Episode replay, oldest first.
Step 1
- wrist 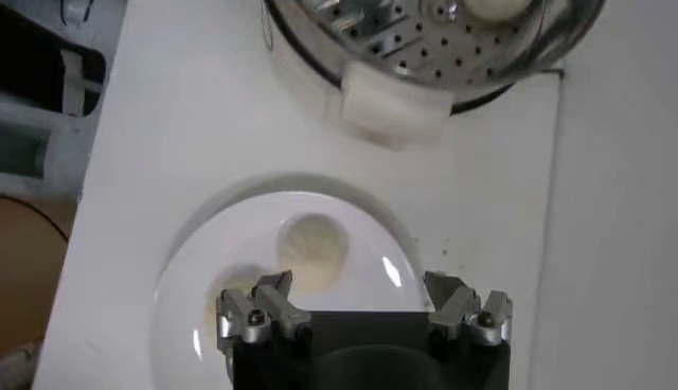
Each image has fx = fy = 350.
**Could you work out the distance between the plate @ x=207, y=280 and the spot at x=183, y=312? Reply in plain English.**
The vector from the plate @ x=207, y=280 to the spot at x=183, y=312 has a length of 4.1 centimetres.

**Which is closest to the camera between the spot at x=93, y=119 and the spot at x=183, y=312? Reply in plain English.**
Of the two, the spot at x=93, y=119 and the spot at x=183, y=312, the one nearest the camera is the spot at x=183, y=312.

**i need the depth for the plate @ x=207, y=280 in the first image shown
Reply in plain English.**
By my estimate, the plate @ x=207, y=280 in the first image shown is 39.5 centimetres from the camera.

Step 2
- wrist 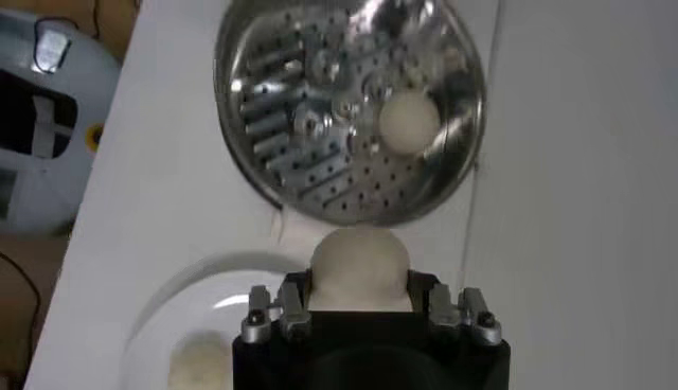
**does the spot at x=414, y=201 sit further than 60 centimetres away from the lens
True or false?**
false

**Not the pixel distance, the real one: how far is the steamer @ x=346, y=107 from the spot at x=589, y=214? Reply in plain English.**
The steamer @ x=346, y=107 and the spot at x=589, y=214 sit about 31.5 centimetres from each other.

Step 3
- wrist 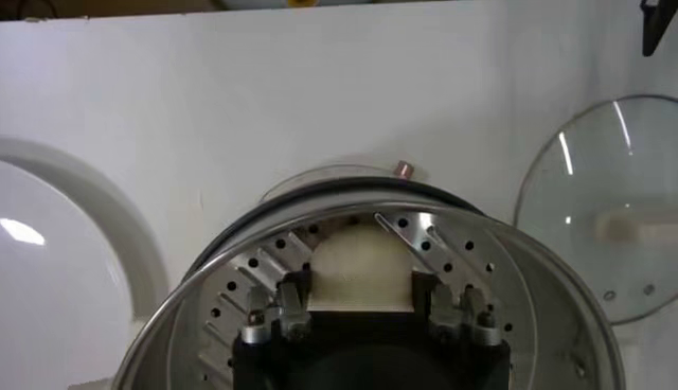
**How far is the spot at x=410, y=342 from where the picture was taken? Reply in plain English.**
The estimated depth of the spot at x=410, y=342 from the camera is 14.3 centimetres.

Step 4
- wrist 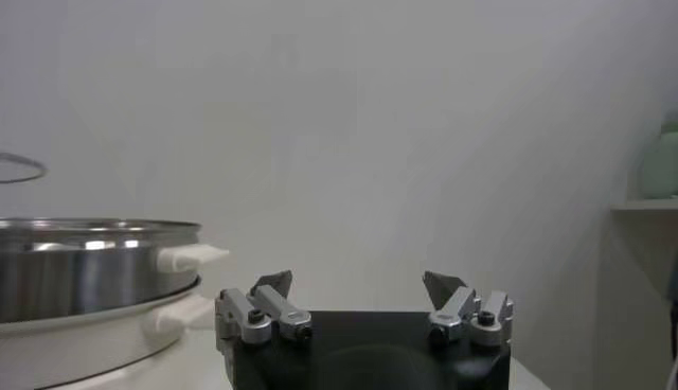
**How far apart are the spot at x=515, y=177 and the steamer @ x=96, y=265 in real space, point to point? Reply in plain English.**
The actual distance between the spot at x=515, y=177 and the steamer @ x=96, y=265 is close to 69.6 centimetres.

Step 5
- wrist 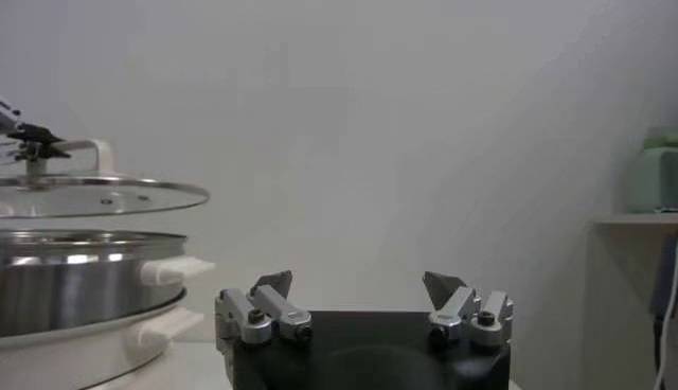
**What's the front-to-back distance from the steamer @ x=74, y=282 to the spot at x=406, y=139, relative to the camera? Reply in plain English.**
The spot at x=406, y=139 is farther from the camera than the steamer @ x=74, y=282 by 41.2 centimetres.

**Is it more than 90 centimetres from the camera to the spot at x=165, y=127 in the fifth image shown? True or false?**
false

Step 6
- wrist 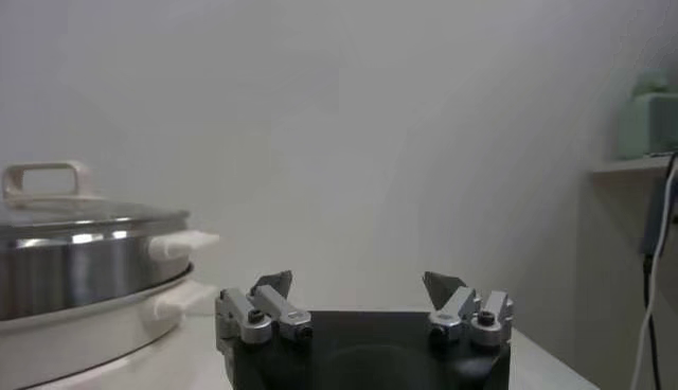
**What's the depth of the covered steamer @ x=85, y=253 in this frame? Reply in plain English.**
The camera is separated from the covered steamer @ x=85, y=253 by 29.7 centimetres.

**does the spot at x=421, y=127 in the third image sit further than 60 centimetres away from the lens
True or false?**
false

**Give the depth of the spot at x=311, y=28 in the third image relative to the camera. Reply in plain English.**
Along the camera's viewing axis, the spot at x=311, y=28 in the third image is 35.1 centimetres out.

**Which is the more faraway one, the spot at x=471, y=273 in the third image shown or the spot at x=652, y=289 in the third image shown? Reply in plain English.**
Of the spot at x=471, y=273 in the third image shown and the spot at x=652, y=289 in the third image shown, the one sitting further away is the spot at x=652, y=289 in the third image shown.

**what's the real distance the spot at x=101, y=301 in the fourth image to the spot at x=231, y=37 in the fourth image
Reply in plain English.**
The distance of the spot at x=101, y=301 in the fourth image from the spot at x=231, y=37 in the fourth image is about 58.1 centimetres.

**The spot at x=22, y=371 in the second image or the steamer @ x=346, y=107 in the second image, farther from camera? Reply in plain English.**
For the spot at x=22, y=371 in the second image versus the steamer @ x=346, y=107 in the second image, the deeper object is the spot at x=22, y=371 in the second image.

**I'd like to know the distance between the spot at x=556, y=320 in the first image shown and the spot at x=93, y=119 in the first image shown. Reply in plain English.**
The vector from the spot at x=556, y=320 in the first image shown to the spot at x=93, y=119 in the first image shown has a length of 104.0 centimetres.

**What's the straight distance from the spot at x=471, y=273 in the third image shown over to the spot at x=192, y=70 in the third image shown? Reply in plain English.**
The distance of the spot at x=471, y=273 in the third image shown from the spot at x=192, y=70 in the third image shown is about 32.0 centimetres.

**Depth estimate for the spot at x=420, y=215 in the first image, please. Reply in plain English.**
The spot at x=420, y=215 in the first image has a depth from the camera of 45.9 centimetres.

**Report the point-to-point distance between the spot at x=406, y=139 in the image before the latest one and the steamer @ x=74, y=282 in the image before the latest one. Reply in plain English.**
The distance separating the spot at x=406, y=139 in the image before the latest one and the steamer @ x=74, y=282 in the image before the latest one is roughly 57.9 centimetres.

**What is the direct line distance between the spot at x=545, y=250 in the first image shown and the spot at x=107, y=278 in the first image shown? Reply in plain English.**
The direct distance between the spot at x=545, y=250 in the first image shown and the spot at x=107, y=278 in the first image shown works out to 55.8 centimetres.

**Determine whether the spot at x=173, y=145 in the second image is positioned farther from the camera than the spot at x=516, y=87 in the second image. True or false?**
false

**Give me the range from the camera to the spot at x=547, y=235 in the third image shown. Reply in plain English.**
The distance between the lens and the spot at x=547, y=235 in the third image shown is 41.5 centimetres.

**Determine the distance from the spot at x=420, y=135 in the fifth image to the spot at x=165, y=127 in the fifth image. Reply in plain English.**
The straight-line distance between the spot at x=420, y=135 in the fifth image and the spot at x=165, y=127 in the fifth image is 51.9 centimetres.

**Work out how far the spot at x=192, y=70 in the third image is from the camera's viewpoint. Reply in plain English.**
The spot at x=192, y=70 in the third image lies at roughly 34.6 centimetres from the camera.

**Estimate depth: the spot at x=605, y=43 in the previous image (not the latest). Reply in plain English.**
From where the picture was taken, the spot at x=605, y=43 in the previous image (not the latest) is about 72.9 centimetres away.

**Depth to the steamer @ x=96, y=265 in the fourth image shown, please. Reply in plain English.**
The steamer @ x=96, y=265 in the fourth image shown sits 30.2 centimetres from the camera.

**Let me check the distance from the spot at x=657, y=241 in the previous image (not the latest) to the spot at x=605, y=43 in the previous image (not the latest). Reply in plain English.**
In the real scene, the spot at x=657, y=241 in the previous image (not the latest) and the spot at x=605, y=43 in the previous image (not the latest) are separated by 42.6 centimetres, point to point.

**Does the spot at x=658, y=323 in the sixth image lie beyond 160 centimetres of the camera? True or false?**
false

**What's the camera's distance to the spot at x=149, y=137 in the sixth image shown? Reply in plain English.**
The camera is separated from the spot at x=149, y=137 in the sixth image shown by 68.2 centimetres.

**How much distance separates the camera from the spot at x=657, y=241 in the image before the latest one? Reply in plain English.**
The spot at x=657, y=241 in the image before the latest one sits 71.0 centimetres from the camera.

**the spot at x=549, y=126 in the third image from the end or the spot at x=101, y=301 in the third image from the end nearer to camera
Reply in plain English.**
Between the spot at x=549, y=126 in the third image from the end and the spot at x=101, y=301 in the third image from the end, the one closer to the camera is the spot at x=101, y=301 in the third image from the end.

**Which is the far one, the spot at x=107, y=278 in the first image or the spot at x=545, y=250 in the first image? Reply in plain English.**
Between the spot at x=107, y=278 in the first image and the spot at x=545, y=250 in the first image, the more distant from the lens is the spot at x=545, y=250 in the first image.

